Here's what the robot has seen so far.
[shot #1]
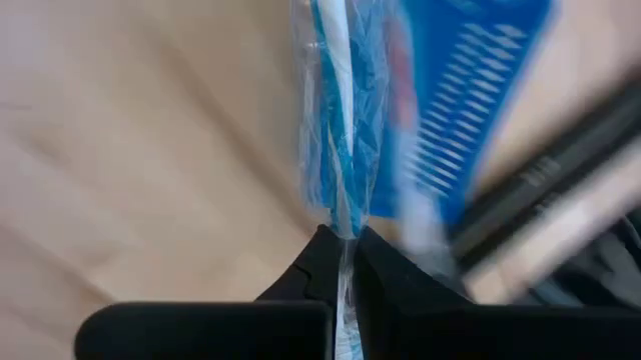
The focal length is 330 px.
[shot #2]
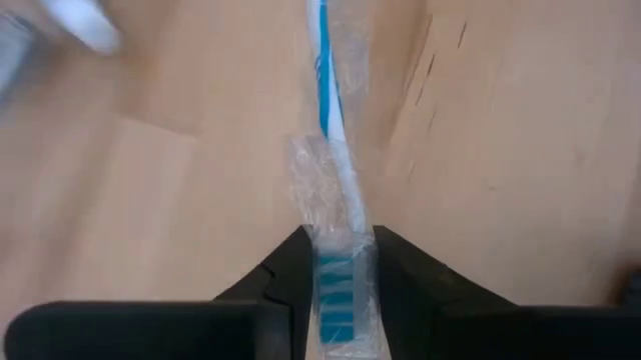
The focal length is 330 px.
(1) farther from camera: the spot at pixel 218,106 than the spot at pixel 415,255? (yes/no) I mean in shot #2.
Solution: Yes.
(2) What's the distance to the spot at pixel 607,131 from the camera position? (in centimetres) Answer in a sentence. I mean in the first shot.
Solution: The camera is 31.9cm from the spot at pixel 607,131.
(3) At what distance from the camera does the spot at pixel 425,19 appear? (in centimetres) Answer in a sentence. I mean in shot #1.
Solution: Its depth is about 20.8cm.
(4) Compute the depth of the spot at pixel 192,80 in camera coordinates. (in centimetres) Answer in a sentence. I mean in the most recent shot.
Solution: The depth is 16.0cm.
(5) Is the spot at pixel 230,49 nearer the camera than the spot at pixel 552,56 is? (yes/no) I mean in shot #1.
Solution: Yes.
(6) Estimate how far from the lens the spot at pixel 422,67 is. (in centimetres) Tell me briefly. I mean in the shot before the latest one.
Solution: Close to 22.4cm.
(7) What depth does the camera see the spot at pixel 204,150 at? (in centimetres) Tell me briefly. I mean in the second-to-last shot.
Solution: Somewhere near 20.6cm.
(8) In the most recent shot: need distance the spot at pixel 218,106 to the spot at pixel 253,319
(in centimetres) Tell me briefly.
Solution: About 14.0cm apart.
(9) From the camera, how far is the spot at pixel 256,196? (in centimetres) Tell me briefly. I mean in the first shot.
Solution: 23.1cm, roughly.
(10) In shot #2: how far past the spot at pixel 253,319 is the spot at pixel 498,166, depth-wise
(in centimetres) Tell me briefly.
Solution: Around 11.2cm, I think.
